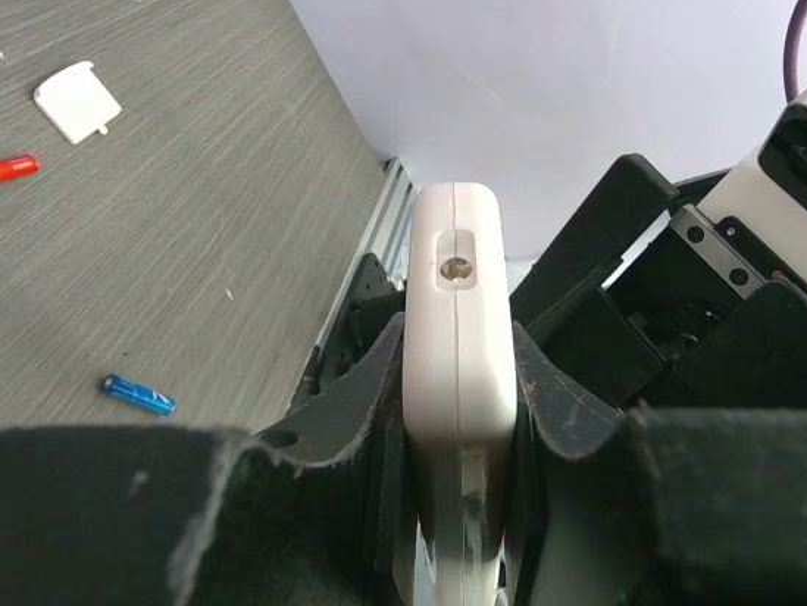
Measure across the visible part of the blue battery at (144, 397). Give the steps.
True size ≈ 4.3 cm
Endpoints: (103, 381), (174, 409)
Size in pixels = √((174 − 103)² + (409 − 381)²) = 76 px
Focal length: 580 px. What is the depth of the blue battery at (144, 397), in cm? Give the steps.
Distance = focal length × true size / size in pixels = 580 × 4.3 / 76 = 32.8 cm
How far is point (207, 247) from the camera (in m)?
0.416
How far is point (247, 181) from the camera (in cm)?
48.0
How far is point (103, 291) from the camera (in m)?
0.327
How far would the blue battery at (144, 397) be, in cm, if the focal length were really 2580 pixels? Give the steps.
Distance = focal length × true size / size in pixels = 2580 × 4.3 / 76 = 146.0 cm
